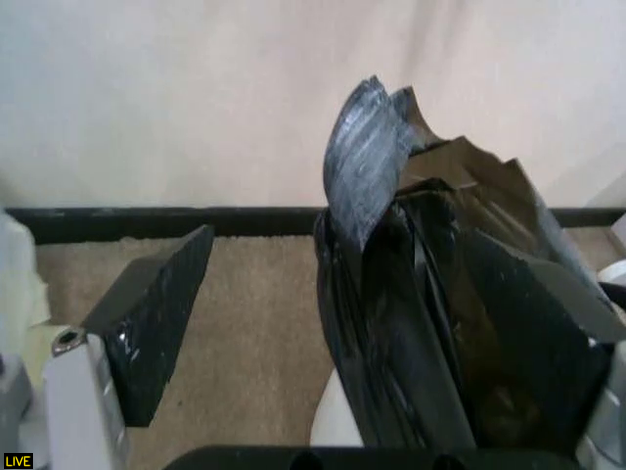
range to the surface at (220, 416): 41.8 cm
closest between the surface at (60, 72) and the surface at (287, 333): the surface at (60, 72)
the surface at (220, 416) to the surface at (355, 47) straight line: 40.2 cm
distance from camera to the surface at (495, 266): 10.7 cm
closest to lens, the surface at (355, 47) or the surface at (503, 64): the surface at (355, 47)
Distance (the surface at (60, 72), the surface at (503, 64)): 58.3 cm
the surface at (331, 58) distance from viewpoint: 40.8 cm
